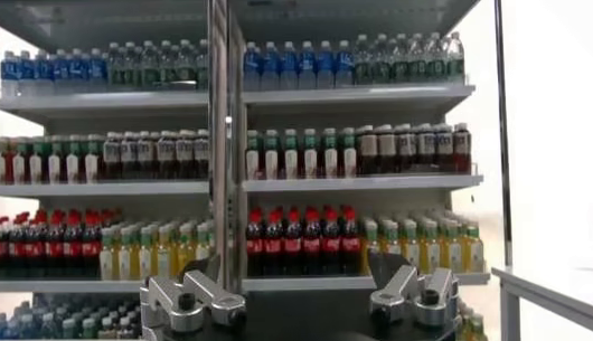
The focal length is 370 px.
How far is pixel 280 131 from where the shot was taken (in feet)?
5.48

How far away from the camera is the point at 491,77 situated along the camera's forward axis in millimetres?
1844

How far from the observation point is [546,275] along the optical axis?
1.04 meters

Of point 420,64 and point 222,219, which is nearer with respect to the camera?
point 222,219

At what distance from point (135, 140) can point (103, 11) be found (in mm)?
549

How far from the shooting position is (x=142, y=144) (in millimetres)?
1378

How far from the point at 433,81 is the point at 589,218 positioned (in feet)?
3.83

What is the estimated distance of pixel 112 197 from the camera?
5.379 feet

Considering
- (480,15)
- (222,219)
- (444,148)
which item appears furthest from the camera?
(480,15)

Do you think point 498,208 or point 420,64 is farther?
point 498,208

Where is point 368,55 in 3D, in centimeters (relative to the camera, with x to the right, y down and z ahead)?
(27.3, -43.7, 143.1)

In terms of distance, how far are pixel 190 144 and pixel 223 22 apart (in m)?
0.45

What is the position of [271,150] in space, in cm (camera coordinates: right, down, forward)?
(-9.5, -7.4, 138.0)

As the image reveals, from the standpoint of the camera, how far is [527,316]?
6.025ft

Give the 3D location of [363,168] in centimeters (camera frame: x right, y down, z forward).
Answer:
(24.7, -0.8, 139.2)

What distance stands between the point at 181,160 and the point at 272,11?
2.330 ft

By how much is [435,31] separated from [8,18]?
1.78 m

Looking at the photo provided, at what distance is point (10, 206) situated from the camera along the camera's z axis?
6.365ft

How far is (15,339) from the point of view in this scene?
51.35 inches

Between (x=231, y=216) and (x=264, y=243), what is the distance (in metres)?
0.17

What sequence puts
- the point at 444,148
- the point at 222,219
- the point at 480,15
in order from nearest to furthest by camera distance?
1. the point at 222,219
2. the point at 444,148
3. the point at 480,15

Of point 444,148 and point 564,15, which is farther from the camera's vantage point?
point 564,15

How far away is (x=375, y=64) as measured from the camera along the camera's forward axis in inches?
55.83
